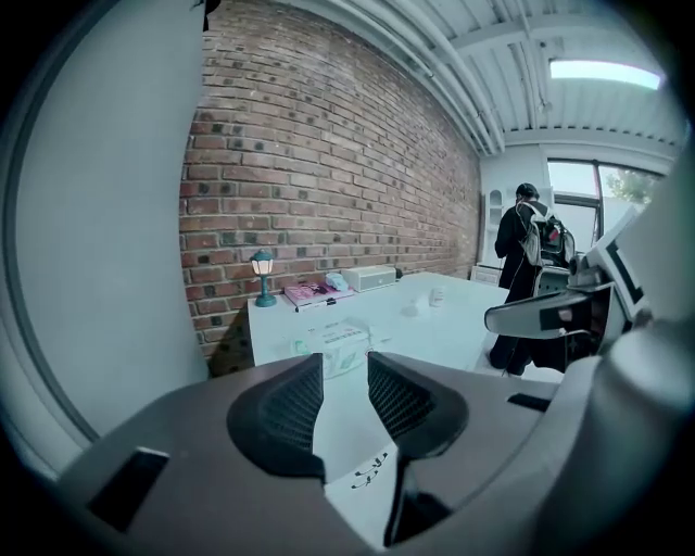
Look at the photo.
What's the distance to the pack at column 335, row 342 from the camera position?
27.7 centimetres
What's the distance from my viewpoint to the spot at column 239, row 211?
49.2 centimetres
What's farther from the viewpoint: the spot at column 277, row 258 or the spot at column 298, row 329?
the spot at column 277, row 258
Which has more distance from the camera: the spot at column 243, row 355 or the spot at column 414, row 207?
the spot at column 414, row 207
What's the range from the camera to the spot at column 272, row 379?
7.1 centimetres
